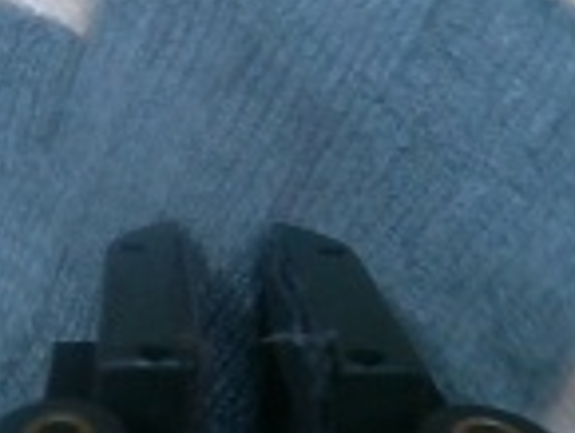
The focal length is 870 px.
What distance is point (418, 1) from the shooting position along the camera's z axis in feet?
0.37

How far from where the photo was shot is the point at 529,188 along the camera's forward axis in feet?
0.34

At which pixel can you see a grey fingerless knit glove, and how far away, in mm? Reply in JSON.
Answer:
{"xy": [331, 85], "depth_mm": 105}

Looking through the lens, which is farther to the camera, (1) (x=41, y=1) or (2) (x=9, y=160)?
(1) (x=41, y=1)

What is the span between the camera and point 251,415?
9.0 centimetres

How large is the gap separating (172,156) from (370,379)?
0.04 m

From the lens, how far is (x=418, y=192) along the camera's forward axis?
0.10 m

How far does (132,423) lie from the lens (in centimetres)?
7.0

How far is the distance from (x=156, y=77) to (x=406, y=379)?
0.163ft

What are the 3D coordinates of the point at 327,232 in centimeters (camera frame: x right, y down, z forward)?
(0.4, 0.2, 10.0)

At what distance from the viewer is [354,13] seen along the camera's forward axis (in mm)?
109

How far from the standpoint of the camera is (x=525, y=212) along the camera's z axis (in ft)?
0.34

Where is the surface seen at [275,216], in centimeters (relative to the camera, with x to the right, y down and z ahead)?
(-0.2, 0.0, 9.9)

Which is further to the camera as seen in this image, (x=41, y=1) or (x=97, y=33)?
(x=41, y=1)

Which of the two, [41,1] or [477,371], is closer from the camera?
[477,371]

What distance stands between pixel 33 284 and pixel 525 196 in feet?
0.18

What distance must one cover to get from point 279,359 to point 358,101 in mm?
36

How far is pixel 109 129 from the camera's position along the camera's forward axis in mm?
100
